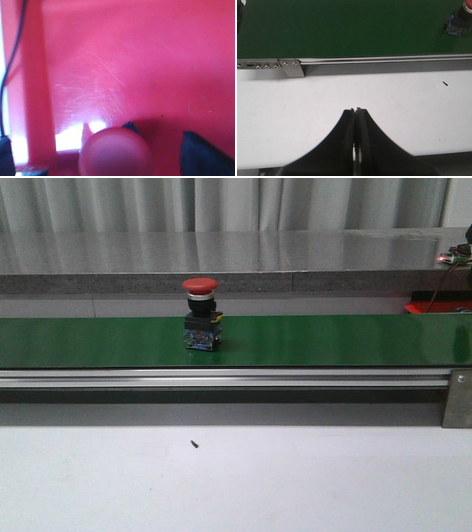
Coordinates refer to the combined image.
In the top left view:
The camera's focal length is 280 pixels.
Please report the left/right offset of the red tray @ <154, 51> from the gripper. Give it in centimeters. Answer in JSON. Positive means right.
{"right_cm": 4.2}
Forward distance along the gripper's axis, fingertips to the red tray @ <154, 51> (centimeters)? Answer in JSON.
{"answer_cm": 11.7}
